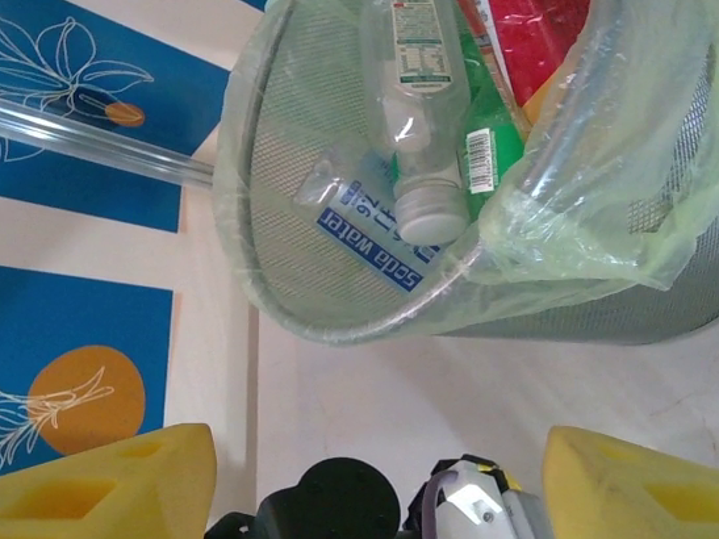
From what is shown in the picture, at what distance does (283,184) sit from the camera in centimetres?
35.9

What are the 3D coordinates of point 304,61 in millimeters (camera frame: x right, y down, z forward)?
(-38, -143, 354)

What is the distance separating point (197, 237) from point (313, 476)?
76.7cm

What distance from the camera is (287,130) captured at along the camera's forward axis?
0.364 m

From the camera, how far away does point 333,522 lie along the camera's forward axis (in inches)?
10.00

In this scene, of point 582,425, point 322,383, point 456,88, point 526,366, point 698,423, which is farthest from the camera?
point 322,383

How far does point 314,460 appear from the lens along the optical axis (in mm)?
703

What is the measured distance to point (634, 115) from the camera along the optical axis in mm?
153

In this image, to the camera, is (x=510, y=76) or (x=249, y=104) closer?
(x=510, y=76)

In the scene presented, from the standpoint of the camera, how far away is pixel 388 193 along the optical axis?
31.0 centimetres

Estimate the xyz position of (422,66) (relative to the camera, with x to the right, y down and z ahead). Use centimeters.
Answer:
(3.6, -11.5, 29.1)

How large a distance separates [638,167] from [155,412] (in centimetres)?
82.6

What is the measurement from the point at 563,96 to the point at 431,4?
19.8 centimetres

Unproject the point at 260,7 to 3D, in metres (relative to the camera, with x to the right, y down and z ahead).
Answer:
(-0.126, -0.335, 0.656)

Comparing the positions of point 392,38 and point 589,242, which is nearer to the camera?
point 589,242

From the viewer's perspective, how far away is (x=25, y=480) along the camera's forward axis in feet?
0.232

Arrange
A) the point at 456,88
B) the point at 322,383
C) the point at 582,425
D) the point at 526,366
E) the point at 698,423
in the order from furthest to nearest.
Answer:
the point at 322,383
the point at 526,366
the point at 582,425
the point at 698,423
the point at 456,88

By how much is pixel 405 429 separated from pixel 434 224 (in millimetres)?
361

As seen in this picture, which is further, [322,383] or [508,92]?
[322,383]

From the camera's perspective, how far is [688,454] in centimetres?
35.1

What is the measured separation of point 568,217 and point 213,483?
0.404 feet

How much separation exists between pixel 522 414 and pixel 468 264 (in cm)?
34.0

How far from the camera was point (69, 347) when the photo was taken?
779 mm
